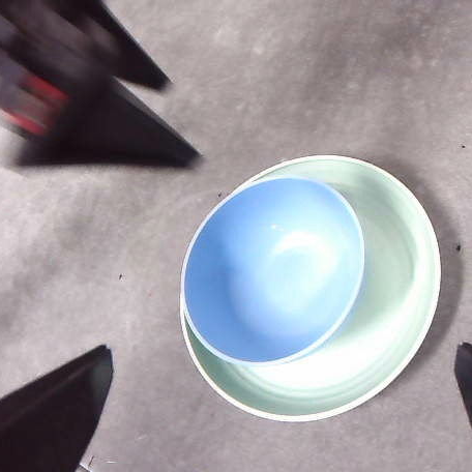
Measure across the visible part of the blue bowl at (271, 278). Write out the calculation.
Physical size: about 13.1 cm
Edge pixels: (273, 179), (273, 362)
Size in the image = 362 - 179 = 183 px
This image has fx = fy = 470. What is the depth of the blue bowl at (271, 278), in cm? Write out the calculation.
Distance from the camera = focal length * physical size / size in the image = 470 * 13.1 / 183 = 33.6 cm
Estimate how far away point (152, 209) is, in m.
0.456
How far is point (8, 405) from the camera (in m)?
0.090
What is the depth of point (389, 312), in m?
0.327
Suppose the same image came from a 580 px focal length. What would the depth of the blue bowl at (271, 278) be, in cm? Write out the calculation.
Distance from the camera = focal length * physical size / size in the image = 580 * 13.1 / 183 = 41.5 cm
